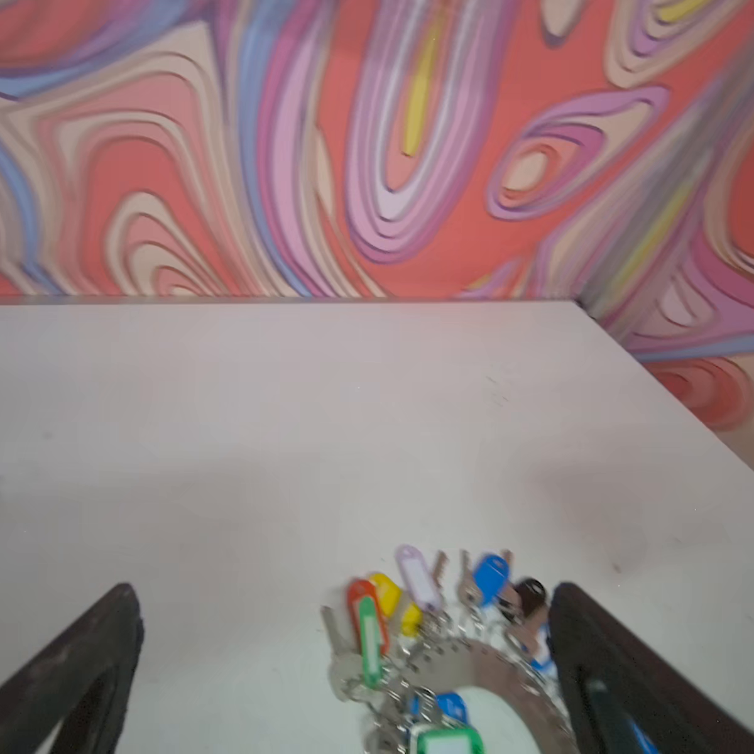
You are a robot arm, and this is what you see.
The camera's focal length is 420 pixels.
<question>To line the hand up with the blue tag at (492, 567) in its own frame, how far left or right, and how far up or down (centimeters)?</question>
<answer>right by 12.8 centimeters; down by 20.8 centimeters</answer>
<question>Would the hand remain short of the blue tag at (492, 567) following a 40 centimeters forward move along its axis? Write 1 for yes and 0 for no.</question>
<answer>0</answer>
